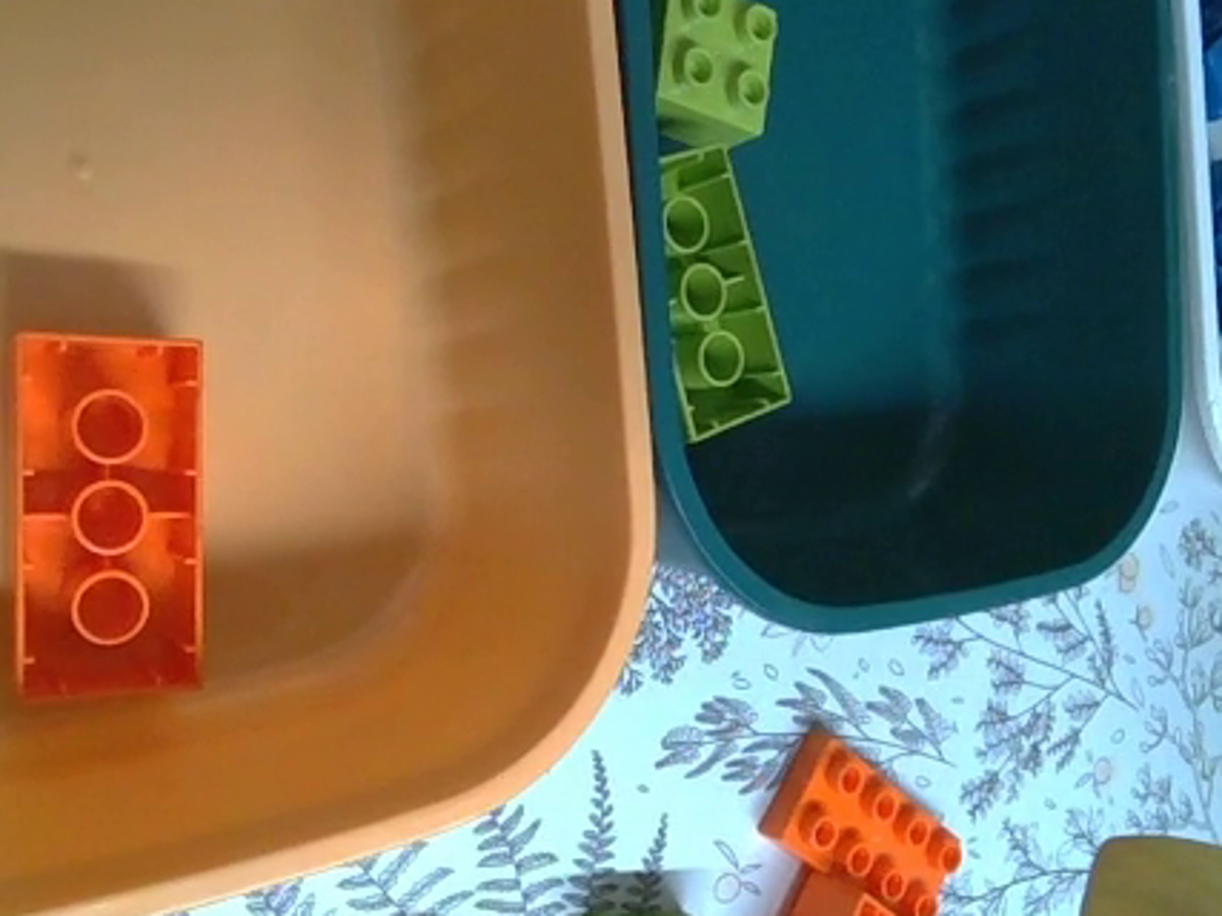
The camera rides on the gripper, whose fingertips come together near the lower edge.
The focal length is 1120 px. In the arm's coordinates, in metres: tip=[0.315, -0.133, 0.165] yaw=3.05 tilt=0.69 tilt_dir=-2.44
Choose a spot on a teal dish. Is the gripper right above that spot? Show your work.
Teal dish: at (965, 227)
Spot straight below the gripper: (187, 694)
Gap right in the picture ≈ 0.223 m
Gap up in the picture ≈ 0.112 m
Picture right, in the arm's axes = (cos(yaw), sin(yaw)) = (cos(3.05), sin(3.05)) = (-0.996, 0.091)
Picture up, in the arm's axes = (-sin(yaw), cos(yaw)) = (-0.091, -0.996)
Move = gap right × picture right + gap up × picture up = 0.223 × (-0.996, 0.091) + 0.112 × (-0.091, -0.996) = (-0.232, -0.091) m
Goal = tip + move = (0.315, -0.133) + (-0.232, -0.091) = (0.083, -0.224) m
Distance to move = √((-0.232)² + (-0.091)²) = 0.249 m
Lined up (within 0.02 m)? 0.249 ≥ 0.02, so no
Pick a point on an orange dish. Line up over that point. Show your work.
Orange dish: at (304, 141)
Spot straight below the gripper: (187, 694)
Gap right in the picture ≈ 0.029 m
Gap up in the picture ≈ 0.110 m
Picture right, in the arm's axes = (cos(yaw), sin(yaw)) = (cos(3.05), sin(3.05)) = (-0.996, 0.091)
Picture up, in the arm's axes = (-sin(yaw), cos(yaw)) = (-0.091, -0.996)
Move = gap right × picture right + gap up × picture up = 0.029 × (-0.996, 0.091) + 0.110 × (-0.091, -0.996) = (-0.039, -0.107) m
Goal = tip + move = (0.315, -0.133) + (-0.039, -0.107) = (0.276, -0.240) m
Distance to move = √((-0.039)² + (-0.107)²) = 0.114 m
Lined up to begin with (within 0.02 m)? 0.114 ≥ 0.02, so no
